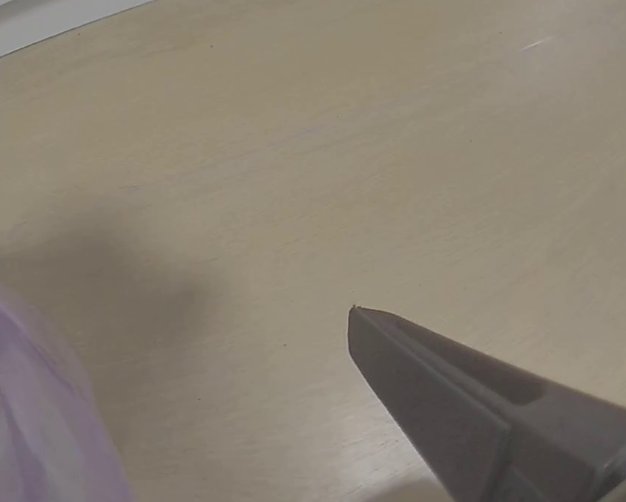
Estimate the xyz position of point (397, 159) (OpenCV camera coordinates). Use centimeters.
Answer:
(7.7, -7.7, 35.2)

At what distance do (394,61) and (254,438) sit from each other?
36.5cm

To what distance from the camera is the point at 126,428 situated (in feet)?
0.871

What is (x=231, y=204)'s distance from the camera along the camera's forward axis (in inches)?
12.70

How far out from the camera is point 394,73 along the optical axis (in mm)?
382

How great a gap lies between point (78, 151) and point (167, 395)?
238 millimetres

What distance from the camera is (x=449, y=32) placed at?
1.345 ft

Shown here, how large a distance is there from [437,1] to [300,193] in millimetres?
314

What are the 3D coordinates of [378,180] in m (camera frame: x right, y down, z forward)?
(0.058, -0.058, 0.344)

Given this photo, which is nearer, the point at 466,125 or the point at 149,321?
the point at 149,321

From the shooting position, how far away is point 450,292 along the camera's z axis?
32.3 centimetres

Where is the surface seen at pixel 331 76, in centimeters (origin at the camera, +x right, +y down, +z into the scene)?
(2.6, -17.0, 37.3)

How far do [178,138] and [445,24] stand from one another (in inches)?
13.26

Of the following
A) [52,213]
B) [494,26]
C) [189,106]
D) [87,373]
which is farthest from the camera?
[494,26]

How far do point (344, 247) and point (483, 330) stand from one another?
128 mm

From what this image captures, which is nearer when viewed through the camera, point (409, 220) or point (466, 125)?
point (409, 220)

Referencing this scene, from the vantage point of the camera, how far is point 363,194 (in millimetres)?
339

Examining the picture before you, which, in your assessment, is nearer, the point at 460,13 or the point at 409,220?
the point at 409,220

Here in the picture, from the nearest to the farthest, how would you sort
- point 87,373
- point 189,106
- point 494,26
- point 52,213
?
point 87,373, point 52,213, point 189,106, point 494,26

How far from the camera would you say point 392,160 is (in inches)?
13.85

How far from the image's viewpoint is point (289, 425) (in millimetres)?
283

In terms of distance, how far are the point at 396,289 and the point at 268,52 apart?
26.4cm

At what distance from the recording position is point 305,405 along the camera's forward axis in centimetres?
28.8
